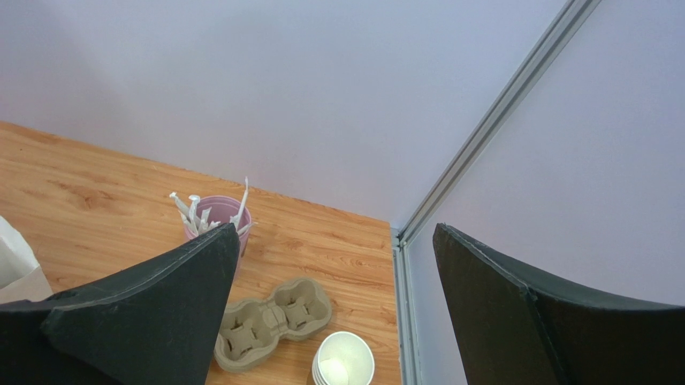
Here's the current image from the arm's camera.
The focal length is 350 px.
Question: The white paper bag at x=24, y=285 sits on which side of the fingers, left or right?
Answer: left

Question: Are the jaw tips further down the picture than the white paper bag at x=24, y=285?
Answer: No.

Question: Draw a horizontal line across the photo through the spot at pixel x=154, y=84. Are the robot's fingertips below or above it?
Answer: The robot's fingertips appear below the spot at pixel x=154, y=84 in the photo.

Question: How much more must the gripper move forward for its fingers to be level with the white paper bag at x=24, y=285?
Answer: Roughly 6.0 centimeters ahead of the tips.

